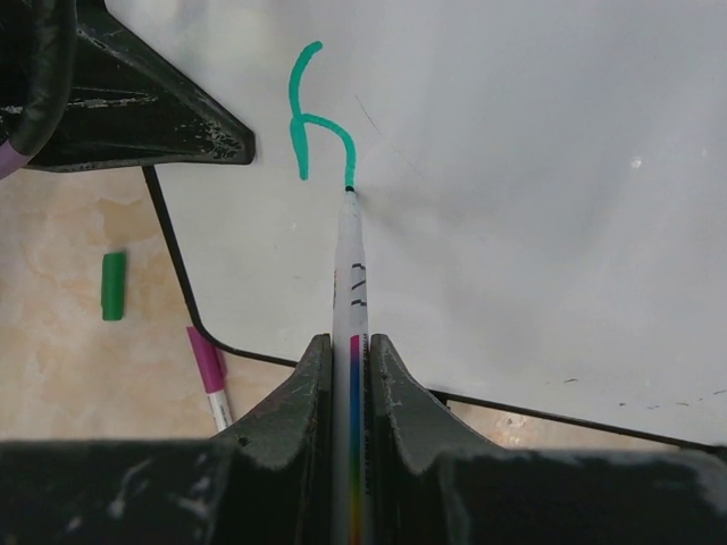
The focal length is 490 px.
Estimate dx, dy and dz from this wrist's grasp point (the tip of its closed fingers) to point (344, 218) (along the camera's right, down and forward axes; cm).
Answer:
(-0.5, -4.1, 2.8)

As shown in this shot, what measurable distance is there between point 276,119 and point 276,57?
0.02 metres

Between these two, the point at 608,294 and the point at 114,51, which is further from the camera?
the point at 608,294

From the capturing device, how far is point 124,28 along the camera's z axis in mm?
157

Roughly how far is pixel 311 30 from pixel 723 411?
248mm

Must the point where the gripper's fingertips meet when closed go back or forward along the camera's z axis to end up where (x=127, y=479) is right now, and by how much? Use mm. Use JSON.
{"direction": "back", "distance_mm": 117}

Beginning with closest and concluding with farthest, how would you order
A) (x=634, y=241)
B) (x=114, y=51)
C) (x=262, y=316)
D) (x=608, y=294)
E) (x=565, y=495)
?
(x=565, y=495), (x=114, y=51), (x=634, y=241), (x=608, y=294), (x=262, y=316)

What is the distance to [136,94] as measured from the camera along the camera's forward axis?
16.2cm

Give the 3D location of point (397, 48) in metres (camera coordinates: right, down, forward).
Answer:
(0.010, -0.066, 0.144)

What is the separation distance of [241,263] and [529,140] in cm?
13.7

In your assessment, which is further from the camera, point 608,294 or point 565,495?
point 608,294

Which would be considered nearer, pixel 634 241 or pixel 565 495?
pixel 565 495

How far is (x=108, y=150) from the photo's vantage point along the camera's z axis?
177 millimetres

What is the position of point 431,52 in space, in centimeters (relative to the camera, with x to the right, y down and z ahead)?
(2.0, -6.4, 14.3)

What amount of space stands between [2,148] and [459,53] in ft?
0.42

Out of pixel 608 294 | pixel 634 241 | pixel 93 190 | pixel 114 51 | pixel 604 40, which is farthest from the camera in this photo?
pixel 93 190

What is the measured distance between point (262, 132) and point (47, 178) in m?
0.21

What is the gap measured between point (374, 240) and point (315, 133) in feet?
0.17

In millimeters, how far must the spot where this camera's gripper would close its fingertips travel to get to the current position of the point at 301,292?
90

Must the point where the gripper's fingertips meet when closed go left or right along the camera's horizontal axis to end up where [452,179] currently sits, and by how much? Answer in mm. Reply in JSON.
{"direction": "right", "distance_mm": 33}

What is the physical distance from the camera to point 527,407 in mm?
261

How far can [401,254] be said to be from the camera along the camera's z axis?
20.2 cm

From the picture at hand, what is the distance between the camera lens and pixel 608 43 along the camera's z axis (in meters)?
0.13

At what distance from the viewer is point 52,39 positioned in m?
0.11

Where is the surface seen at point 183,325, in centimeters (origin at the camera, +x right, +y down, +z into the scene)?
(-11.1, 3.3, 30.4)

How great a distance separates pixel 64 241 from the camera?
30.9 centimetres

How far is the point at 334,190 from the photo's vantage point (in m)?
0.19
